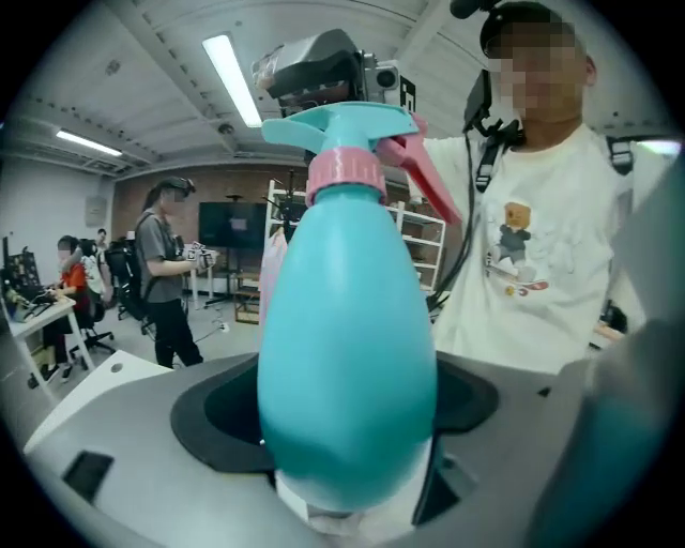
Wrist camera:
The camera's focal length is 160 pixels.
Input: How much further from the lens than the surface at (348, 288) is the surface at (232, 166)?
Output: approximately 2.52 m
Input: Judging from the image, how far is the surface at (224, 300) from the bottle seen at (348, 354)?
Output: approximately 3.89 m
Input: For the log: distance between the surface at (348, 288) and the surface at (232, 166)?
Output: approximately 4.03 m
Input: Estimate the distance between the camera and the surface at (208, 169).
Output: approximately 2.48 m
